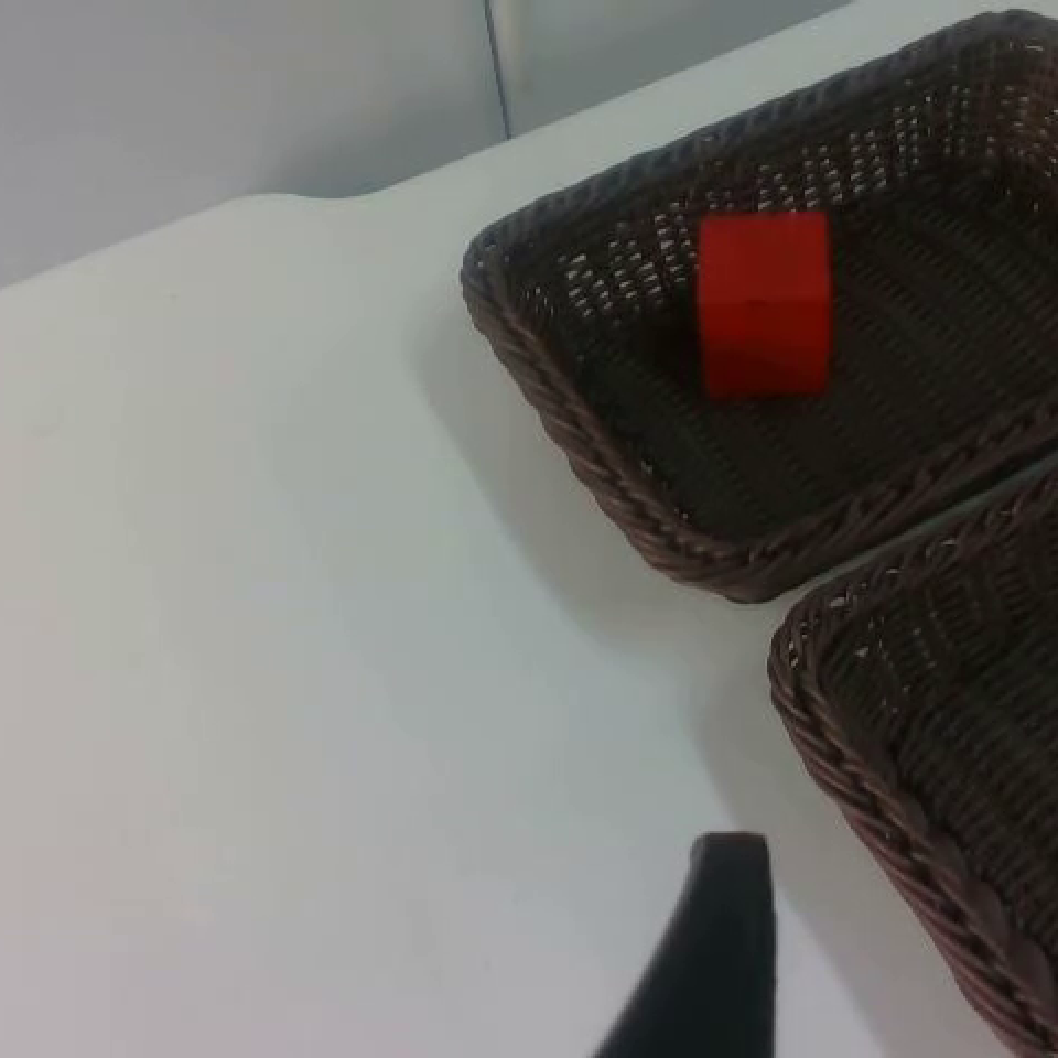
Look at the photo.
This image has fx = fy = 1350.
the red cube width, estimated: 4.8 cm
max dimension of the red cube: 6.8 cm
